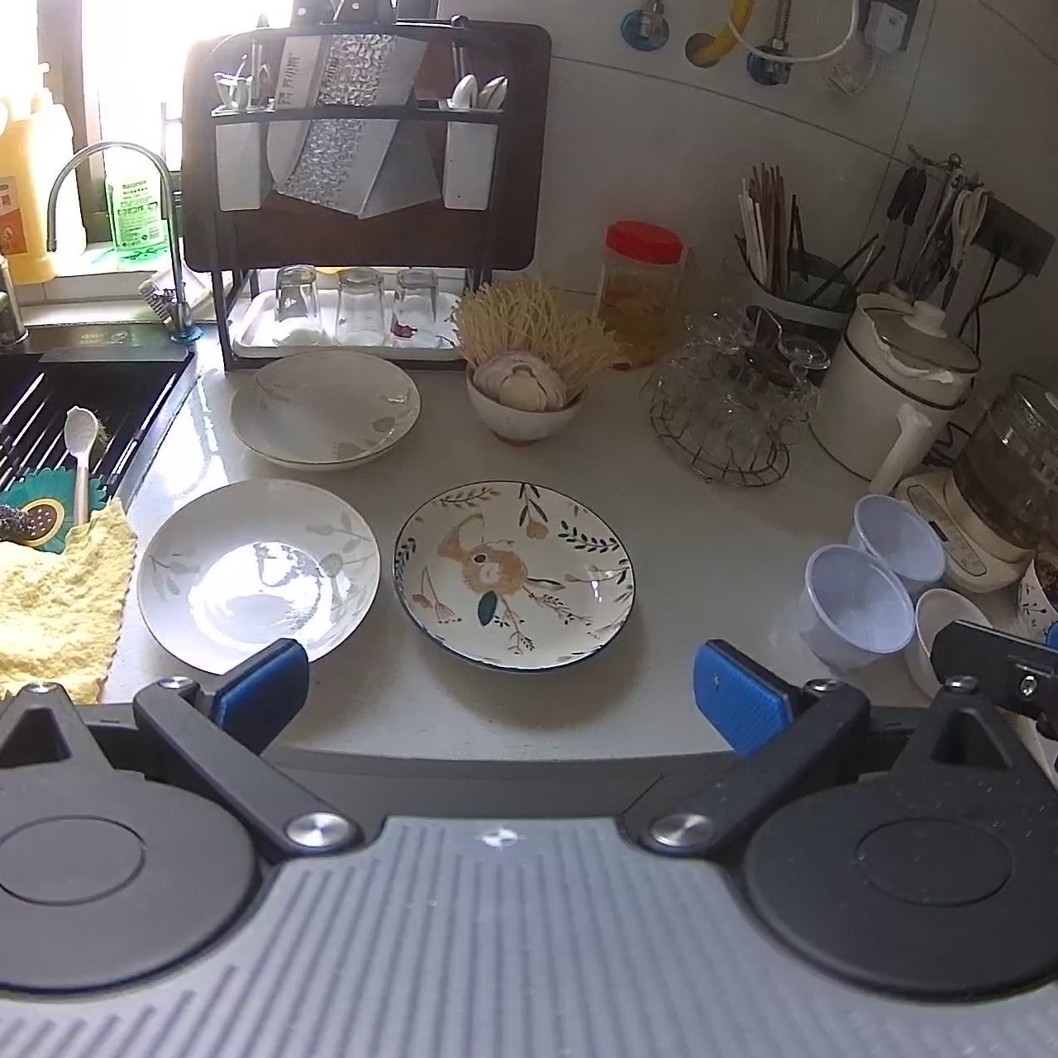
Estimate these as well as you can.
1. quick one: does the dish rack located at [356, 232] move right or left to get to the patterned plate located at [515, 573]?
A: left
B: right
B: right
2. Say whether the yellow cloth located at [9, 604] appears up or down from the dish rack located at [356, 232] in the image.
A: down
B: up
A: down
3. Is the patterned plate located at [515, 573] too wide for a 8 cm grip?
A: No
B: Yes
B: Yes
